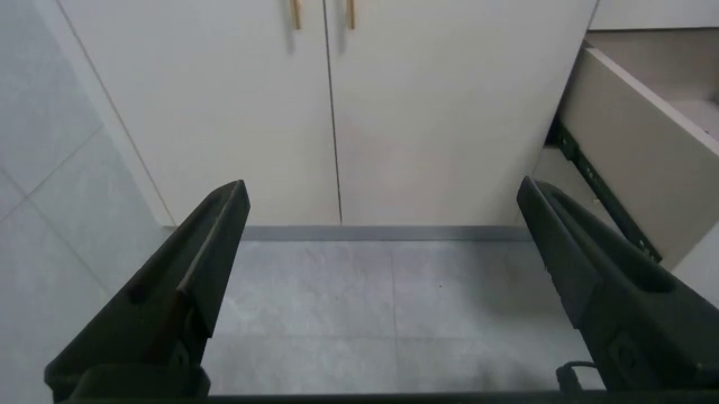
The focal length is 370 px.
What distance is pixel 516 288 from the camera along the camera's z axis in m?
0.898

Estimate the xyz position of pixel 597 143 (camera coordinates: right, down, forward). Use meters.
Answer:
(0.394, -0.106, 0.598)

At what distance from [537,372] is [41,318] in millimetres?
911

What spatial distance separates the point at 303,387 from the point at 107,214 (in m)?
0.527

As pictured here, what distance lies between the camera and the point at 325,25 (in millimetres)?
575

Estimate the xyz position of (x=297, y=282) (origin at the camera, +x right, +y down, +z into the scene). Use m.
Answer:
(-0.155, 0.192, 0.933)

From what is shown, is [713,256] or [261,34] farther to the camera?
[261,34]

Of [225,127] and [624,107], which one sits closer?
[624,107]

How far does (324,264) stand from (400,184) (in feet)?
1.039

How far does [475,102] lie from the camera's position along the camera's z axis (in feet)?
2.192

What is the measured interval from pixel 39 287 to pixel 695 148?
930 millimetres

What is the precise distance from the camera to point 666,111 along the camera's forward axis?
1.495 feet

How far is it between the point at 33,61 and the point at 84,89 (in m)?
0.098

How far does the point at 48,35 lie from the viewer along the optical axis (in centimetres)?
58.7

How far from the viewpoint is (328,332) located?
82.8 cm

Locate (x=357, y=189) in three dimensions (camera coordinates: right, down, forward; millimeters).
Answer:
(0, -40, 824)

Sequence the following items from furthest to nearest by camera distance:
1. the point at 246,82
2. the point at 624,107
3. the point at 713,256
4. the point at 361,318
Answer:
1. the point at 361,318
2. the point at 246,82
3. the point at 624,107
4. the point at 713,256

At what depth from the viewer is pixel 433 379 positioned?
2.449ft

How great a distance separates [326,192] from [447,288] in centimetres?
38.4

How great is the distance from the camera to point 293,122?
70.5 centimetres

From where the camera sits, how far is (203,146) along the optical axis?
74.7 centimetres

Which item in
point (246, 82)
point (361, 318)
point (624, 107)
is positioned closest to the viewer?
point (624, 107)

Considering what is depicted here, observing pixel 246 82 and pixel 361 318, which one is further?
pixel 361 318
